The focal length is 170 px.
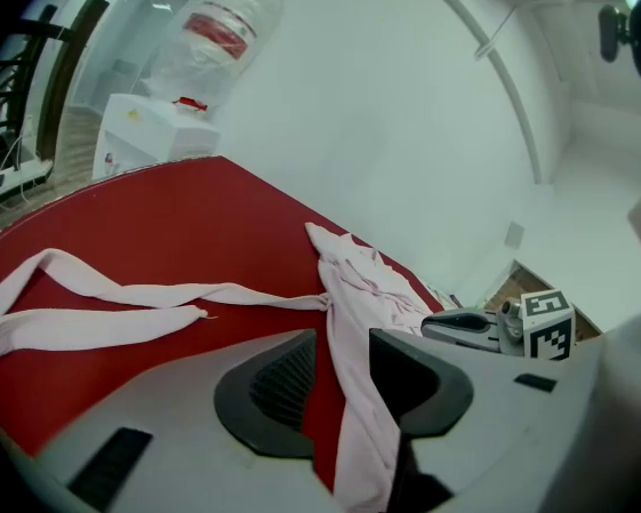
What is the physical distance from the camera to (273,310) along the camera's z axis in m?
0.201

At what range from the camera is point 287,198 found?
64.0cm

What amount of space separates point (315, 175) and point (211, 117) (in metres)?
0.464

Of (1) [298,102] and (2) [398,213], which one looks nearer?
(1) [298,102]

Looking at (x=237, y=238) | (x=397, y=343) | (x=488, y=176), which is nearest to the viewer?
(x=397, y=343)

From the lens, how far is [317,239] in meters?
0.437

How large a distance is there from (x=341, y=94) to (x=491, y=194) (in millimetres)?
1127

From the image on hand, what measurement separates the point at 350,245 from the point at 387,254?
39.6 cm

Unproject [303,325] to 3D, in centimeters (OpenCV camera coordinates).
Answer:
(-2.2, 8.5, 20.9)

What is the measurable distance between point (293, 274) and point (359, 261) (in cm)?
27.7

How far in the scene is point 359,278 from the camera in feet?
1.289

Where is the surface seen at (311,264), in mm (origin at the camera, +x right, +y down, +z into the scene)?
(-19, 16, 351)

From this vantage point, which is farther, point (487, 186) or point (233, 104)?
point (487, 186)

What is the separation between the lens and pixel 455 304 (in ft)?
3.561

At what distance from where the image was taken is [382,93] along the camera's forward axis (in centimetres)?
49.5

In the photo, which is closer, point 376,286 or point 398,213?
point 376,286

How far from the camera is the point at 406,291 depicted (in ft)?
1.835

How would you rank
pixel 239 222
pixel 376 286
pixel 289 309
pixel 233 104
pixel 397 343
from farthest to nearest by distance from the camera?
pixel 233 104
pixel 376 286
pixel 239 222
pixel 289 309
pixel 397 343

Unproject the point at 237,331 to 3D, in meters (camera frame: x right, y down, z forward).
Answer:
(-0.081, 0.073, 0.154)

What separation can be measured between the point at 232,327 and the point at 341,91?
0.782m

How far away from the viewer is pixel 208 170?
0.395 metres

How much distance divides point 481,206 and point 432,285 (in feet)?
2.136

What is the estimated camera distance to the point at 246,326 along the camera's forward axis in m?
0.165
